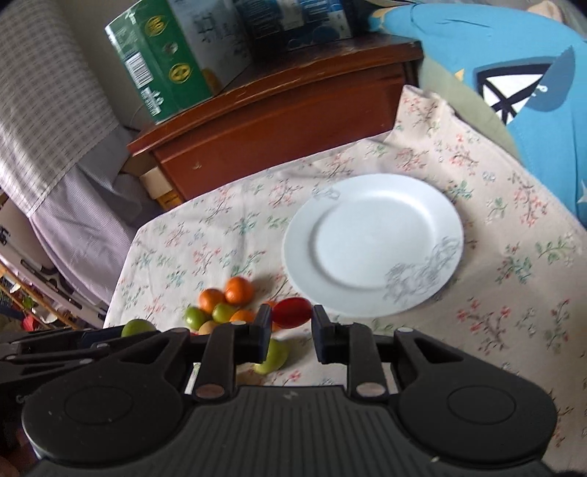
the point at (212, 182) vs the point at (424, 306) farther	The point at (212, 182)
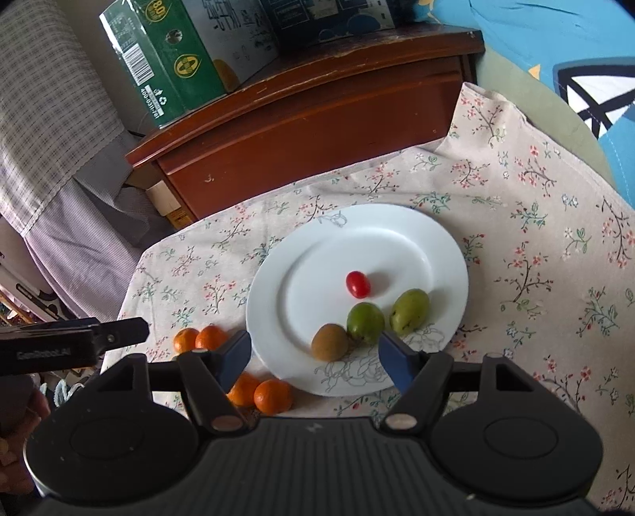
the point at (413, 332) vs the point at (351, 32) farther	The point at (351, 32)
